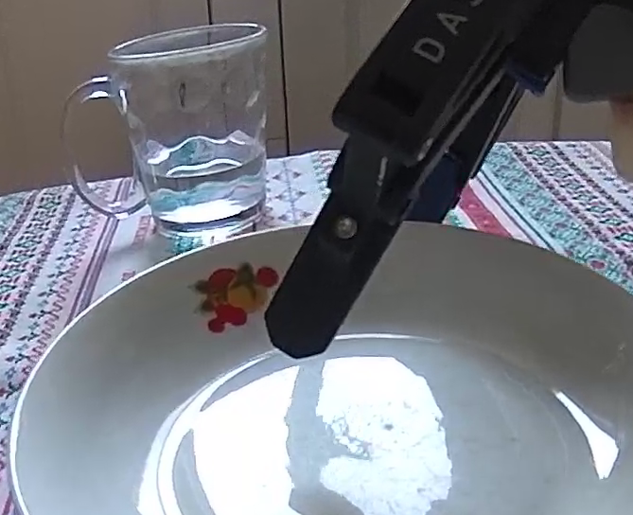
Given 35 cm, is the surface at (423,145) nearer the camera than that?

Yes.

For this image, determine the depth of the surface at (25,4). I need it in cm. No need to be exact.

83

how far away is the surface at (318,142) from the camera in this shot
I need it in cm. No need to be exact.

96

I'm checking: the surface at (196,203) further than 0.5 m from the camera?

No.

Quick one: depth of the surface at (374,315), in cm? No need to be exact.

24

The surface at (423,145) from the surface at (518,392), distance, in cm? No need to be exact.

9

